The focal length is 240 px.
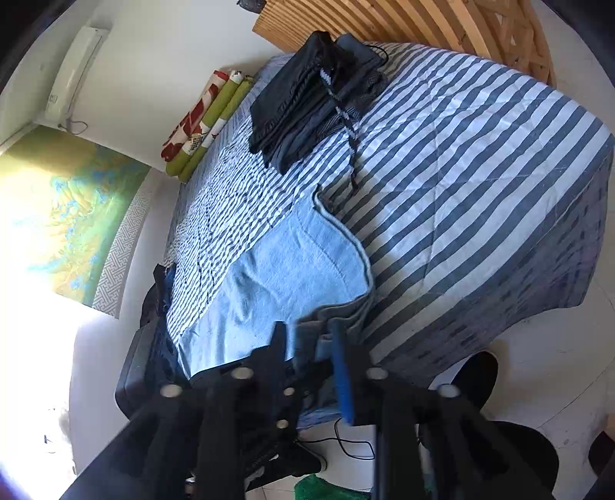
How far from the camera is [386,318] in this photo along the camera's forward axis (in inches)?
7.10

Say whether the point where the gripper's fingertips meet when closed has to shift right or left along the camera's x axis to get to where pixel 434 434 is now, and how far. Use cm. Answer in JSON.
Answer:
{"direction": "right", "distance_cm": 3.6}

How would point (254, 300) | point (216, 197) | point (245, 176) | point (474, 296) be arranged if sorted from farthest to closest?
point (216, 197), point (245, 176), point (254, 300), point (474, 296)

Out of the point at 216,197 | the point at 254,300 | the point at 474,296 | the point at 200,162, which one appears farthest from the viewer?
the point at 200,162

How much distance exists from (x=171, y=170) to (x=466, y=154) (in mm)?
1731

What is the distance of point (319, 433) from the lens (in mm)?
699

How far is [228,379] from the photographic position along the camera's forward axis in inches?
2.81

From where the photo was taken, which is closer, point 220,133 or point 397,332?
point 397,332

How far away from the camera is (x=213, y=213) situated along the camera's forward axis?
0.64 meters

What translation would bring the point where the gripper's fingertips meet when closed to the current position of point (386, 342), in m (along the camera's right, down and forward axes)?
(0.062, 0.024, 0.048)

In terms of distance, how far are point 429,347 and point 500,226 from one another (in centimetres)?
11.9

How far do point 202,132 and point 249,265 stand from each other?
1373 millimetres

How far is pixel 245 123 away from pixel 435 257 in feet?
2.84

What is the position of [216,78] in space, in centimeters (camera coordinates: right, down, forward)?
(-55.9, -115.7, 104.3)

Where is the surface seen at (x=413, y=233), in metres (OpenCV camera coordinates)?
(0.089, -0.028, 0.186)

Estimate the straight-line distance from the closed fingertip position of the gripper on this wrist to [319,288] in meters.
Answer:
0.11

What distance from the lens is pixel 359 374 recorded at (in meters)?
0.08

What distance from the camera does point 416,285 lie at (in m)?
0.17

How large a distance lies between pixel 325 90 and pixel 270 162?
145 mm

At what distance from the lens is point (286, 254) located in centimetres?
28.0

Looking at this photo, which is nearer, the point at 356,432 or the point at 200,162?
the point at 356,432

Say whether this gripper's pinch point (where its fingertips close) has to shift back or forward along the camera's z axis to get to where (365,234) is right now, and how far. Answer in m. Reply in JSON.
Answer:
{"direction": "forward", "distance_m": 0.098}

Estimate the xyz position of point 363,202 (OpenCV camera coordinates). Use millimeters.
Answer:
(58, -67, 239)

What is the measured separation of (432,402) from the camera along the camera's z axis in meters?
0.06

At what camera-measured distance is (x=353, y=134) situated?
0.27m

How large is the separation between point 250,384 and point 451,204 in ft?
0.62

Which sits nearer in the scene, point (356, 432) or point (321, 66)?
point (321, 66)
